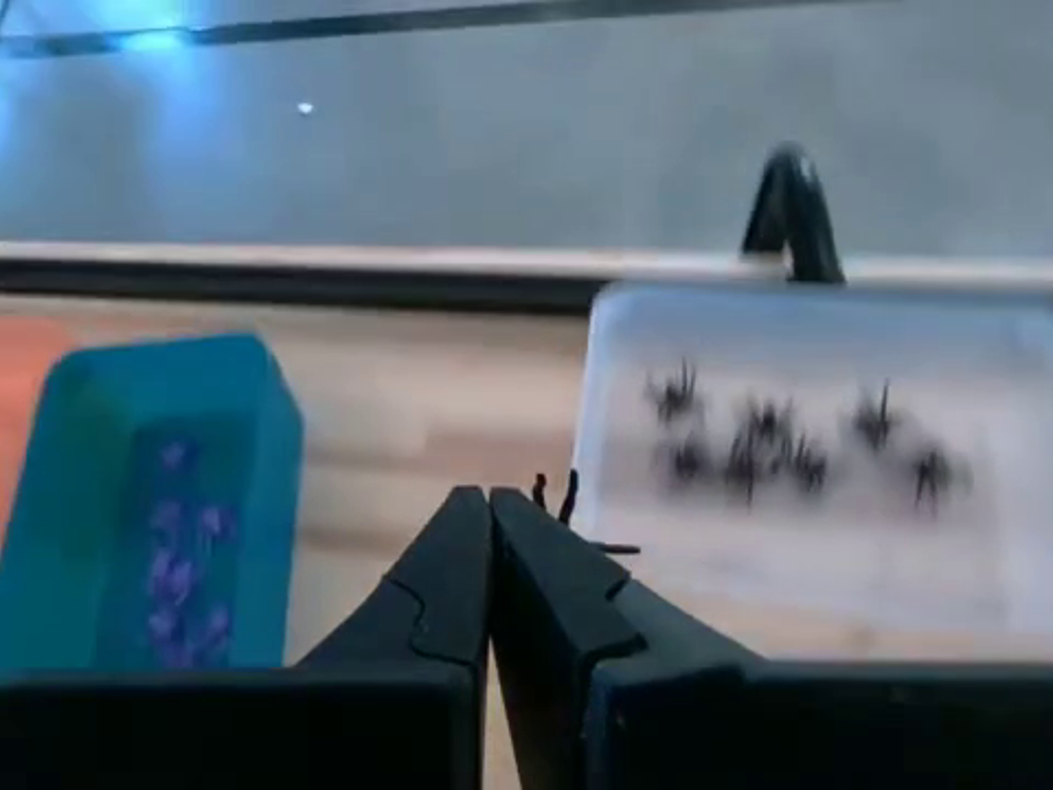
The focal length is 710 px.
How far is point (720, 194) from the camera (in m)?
1.392
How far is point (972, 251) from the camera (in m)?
1.232
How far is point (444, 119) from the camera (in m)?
1.635
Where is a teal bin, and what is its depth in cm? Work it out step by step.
Position in the image: (141, 578)
Edge pixels: (14, 508), (295, 508)
Span in the image = 295 − 14 = 281 px
Real span ≈ 13.6 cm
Distance from the camera = focal length × real span / span in the image = 710 × 13.6 / 281 = 34.4 cm
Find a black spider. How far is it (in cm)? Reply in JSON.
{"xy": [672, 396], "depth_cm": 35.5}
